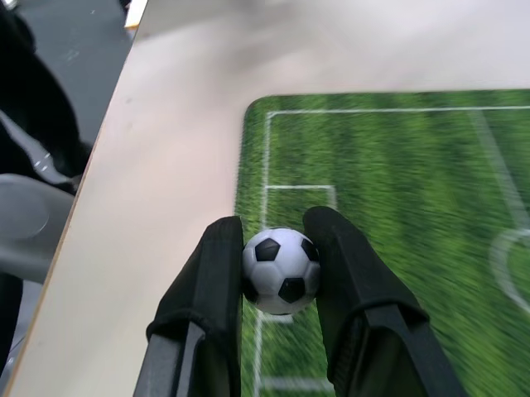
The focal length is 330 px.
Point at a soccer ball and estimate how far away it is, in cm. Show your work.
Location: (281, 265)
Edges: (281, 227), (281, 315)
Apparent size = 315 - 227 = 88 px
Real size ≈ 2.2 cm
Depth = focal length × real size / apparent size = 330 × 2.2 / 88 = 8.3 cm
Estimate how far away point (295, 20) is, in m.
0.246
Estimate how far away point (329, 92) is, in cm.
20.0
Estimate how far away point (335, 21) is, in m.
0.241
